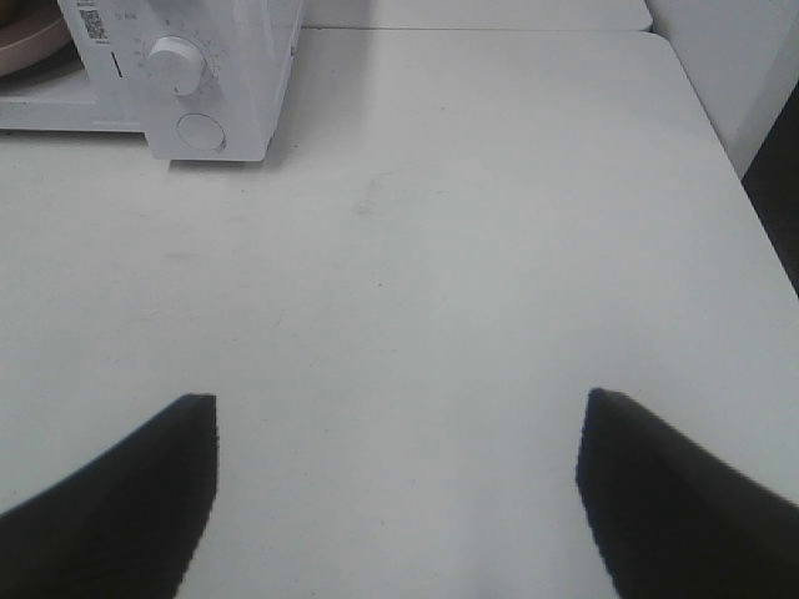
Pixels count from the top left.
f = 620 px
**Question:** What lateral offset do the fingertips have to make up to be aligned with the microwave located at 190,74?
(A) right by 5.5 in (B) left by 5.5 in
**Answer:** (B) left by 5.5 in

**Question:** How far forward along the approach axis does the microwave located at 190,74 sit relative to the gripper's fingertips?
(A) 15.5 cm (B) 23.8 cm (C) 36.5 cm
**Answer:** (C) 36.5 cm

